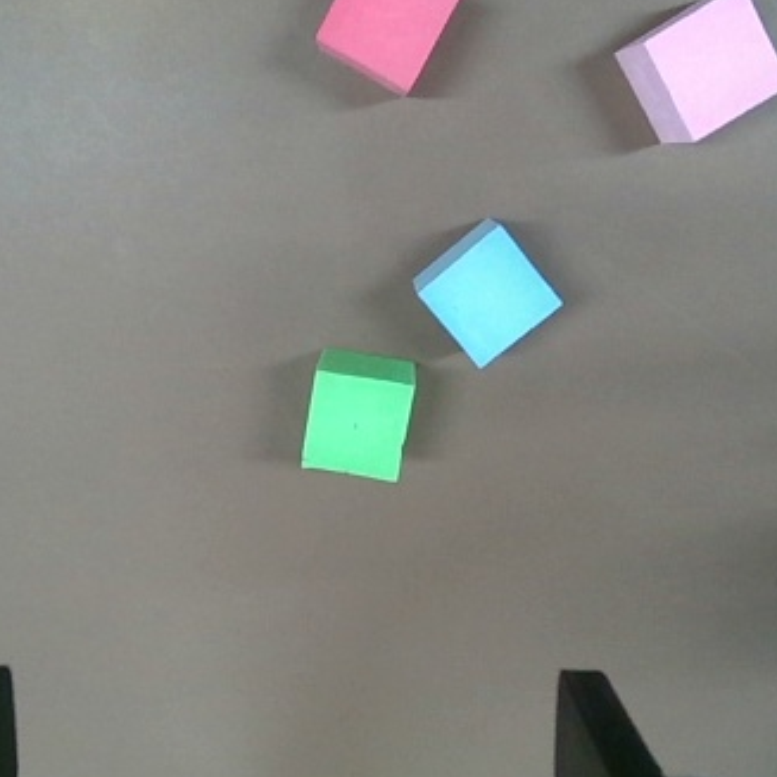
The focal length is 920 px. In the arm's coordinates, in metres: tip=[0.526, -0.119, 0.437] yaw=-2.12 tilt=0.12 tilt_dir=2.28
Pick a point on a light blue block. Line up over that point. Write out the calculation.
Light blue block: pixel (485, 293)
Going straight down, the gripper lands at: (352, 332)
Offset right in the image ≈ 0.078 m
Offset up in the image ≈ 0.031 m
Image right, in the arm's axes = (cos(yaw), sin(yaw)) = (cos(-2.12), sin(-2.12)) = (-0.522, -0.853)
Image up, in the arm's axes = (-sin(yaw), cos(yaw)) = (0.853, -0.522)
Move = offset right × image right + offset up × image up = 0.078 × (-0.522, -0.853) + 0.031 × (0.853, -0.522) = (-0.014, -0.083) m
New position = tip + move = (0.526, -0.119) + (-0.014, -0.083) = (0.512, -0.202) m
Distance to move = √((-0.014)² + (-0.083)²) = 0.084 m
Lined up already (within 0.02 m)? 0.084 ≥ 0.02, so no
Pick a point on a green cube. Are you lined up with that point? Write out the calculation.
Green cube: pixel (364, 390)
Going straight down, the gripper lands at: (352, 332)
Offset right in the image ≈ 0.008 m
Offset up in the image ≈ -0.025 m
Image right, in the arm's axes = (cos(yaw), sin(yaw)) = (cos(-2.12), sin(-2.12)) = (-0.522, -0.853)
Image up, in the arm's axes = (-sin(yaw), cos(yaw)) = (0.853, -0.522)
Move = offset right × image right + offset up × image up = 0.008 × (-0.522, -0.853) + (-0.025) × (0.853, -0.522) = (-0.026, 0.006) m
New position = tip + move = (0.526, -0.119) + (-0.026, 0.006) = (0.500, -0.113) m
Distance to move = √((-0.026)² + 0.006²) = 0.027 m
Lined up (within 0.02 m)? 0.027 ≥ 0.02, so no
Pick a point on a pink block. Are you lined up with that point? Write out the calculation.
Pink block: pixel (390, 10)
Going straight down, the gripper lands at: (352, 332)
Offset right in the image ≈ 0.025 m
Offset up in the image ≈ 0.187 m
Image right, in the arm's axes = (cos(yaw), sin(yaw)) = (cos(-2.12), sin(-2.12)) = (-0.522, -0.853)
Image up, in the arm's axes = (-sin(yaw), cos(yaw)) = (0.853, -0.522)
Move = offset right × image right + offset up × image up = 0.025 × (-0.522, -0.853) + 0.187 × (0.853, -0.522) = (0.146, -0.119) m
New position = tip + move = (0.526, -0.119) + (0.146, -0.119) = (0.672, -0.238) m
Distance to move = √(0.146² + (-0.119)²) = 0.188 m
Lined up (within 0.02 m)? 0.188 ≥ 0.02, so no
